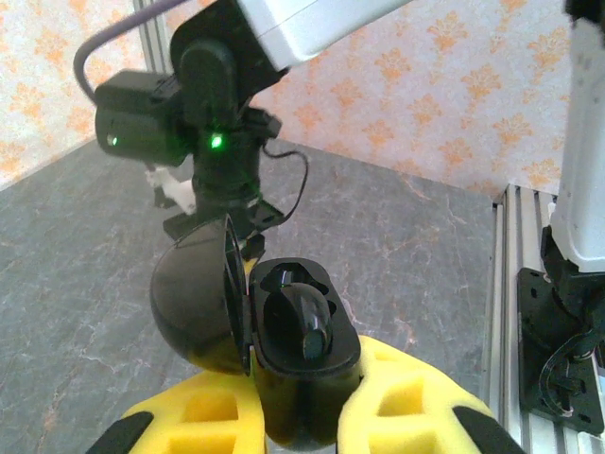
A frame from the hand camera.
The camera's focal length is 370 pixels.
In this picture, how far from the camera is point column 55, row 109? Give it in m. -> approximately 0.620 metres
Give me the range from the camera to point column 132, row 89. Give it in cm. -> approximately 27.2 centimetres
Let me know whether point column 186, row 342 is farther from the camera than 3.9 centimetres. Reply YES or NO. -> YES
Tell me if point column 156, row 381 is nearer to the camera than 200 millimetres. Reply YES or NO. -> NO
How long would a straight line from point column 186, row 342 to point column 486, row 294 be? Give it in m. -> approximately 0.482 metres
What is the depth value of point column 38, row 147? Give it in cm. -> approximately 61.1 centimetres
